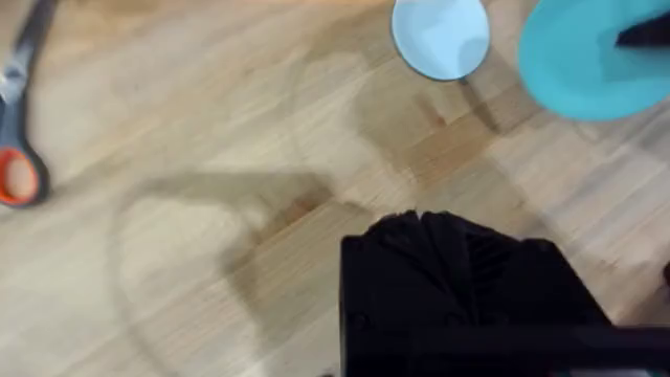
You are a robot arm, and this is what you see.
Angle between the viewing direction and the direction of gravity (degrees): 13
